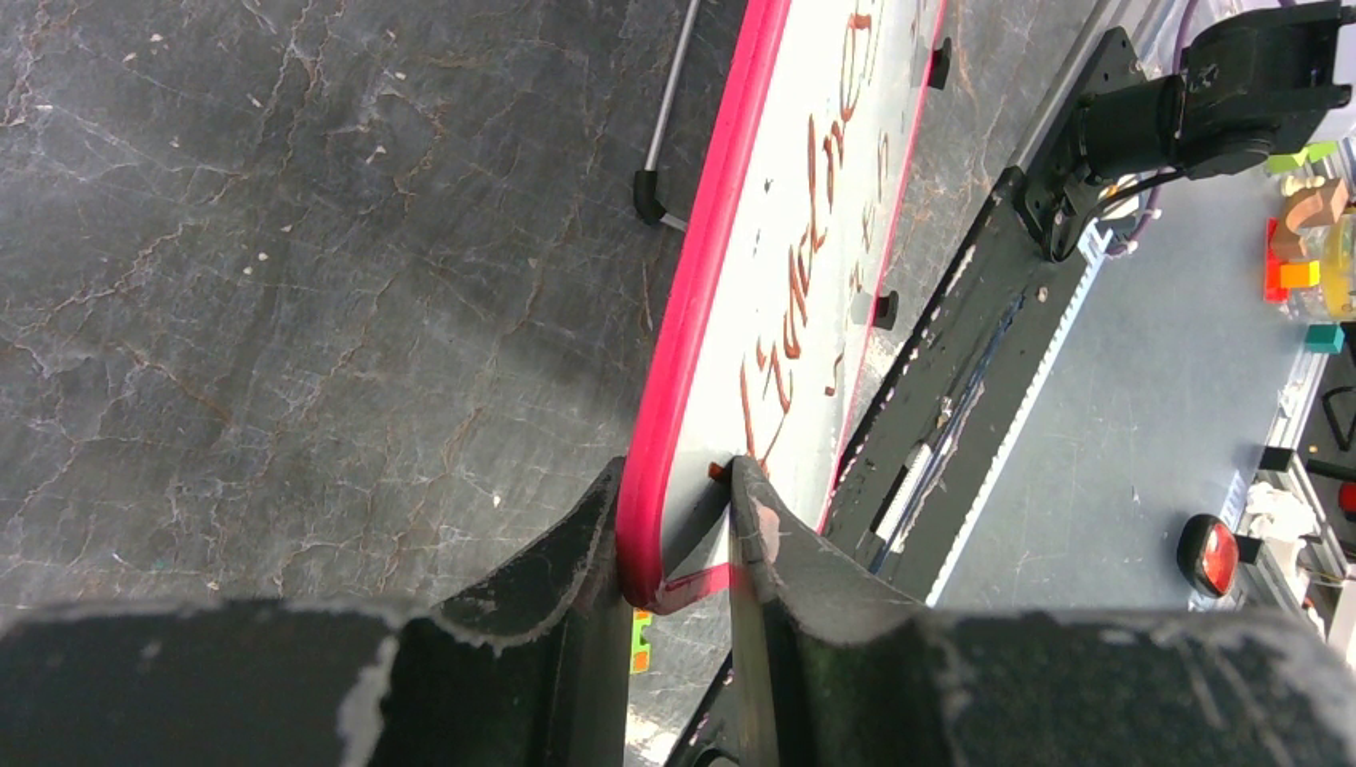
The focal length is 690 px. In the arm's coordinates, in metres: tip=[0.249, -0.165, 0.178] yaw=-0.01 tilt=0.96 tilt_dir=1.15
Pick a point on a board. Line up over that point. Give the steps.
Board: pixel (760, 347)
Where the gripper would land: (485, 419)
Gap right in the picture ~ 0.011 m
Gap up in the picture ~ 0.026 m
Picture right, in the arm's axes = (cos(yaw), sin(yaw)) = (cos(-0.01), sin(-0.01)) = (1.000, -0.010)
Picture up, in the arm's axes = (-sin(yaw), cos(yaw)) = (0.010, 1.000)
Move = gap right * picture right + gap up * picture up = 0.011 * (1.000, -0.010) + 0.026 * (0.010, 1.000) = (0.011, 0.026) m
Goal = tip + move = (0.249, -0.165) + (0.011, 0.026) = (0.260, -0.139) m
Distance to move = sqrt(0.011**2 + 0.026**2) = 0.028 m
Lined up to begin with (within 0.02 m)? 0.028 >= 0.02, so no
